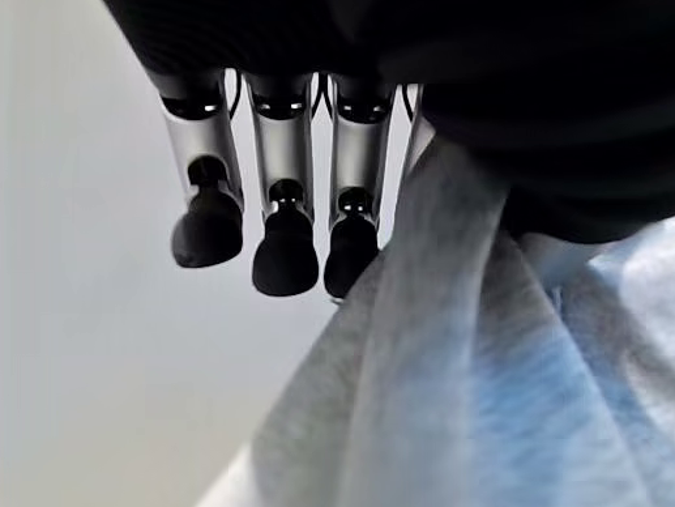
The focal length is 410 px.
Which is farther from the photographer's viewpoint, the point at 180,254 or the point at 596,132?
the point at 180,254

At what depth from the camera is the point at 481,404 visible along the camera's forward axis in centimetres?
5.7

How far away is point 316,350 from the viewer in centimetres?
6.5

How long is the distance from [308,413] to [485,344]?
29 mm

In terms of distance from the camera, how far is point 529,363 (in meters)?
0.061

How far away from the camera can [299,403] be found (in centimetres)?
5.9

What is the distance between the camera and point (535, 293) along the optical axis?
0.069 m

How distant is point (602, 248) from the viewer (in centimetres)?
8.1

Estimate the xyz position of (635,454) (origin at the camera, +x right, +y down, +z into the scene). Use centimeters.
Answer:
(6.8, 4.6, 9.4)

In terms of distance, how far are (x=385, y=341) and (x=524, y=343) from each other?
0.022 metres

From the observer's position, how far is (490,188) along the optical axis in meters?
0.070

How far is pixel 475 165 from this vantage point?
0.068 meters

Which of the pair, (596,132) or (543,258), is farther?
(543,258)

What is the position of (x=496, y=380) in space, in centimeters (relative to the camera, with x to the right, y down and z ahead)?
(2.3, 1.9, 6.0)

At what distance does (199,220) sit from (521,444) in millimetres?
75

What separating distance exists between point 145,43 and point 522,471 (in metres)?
0.082

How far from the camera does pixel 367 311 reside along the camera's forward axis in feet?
0.215

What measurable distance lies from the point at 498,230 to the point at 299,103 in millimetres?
52

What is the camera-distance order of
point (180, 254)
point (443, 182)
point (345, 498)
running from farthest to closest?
point (180, 254)
point (443, 182)
point (345, 498)

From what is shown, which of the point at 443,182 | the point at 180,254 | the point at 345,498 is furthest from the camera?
the point at 180,254

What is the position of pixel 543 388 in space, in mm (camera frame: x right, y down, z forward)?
(30, 20, 60)

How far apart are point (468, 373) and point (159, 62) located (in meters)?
0.069
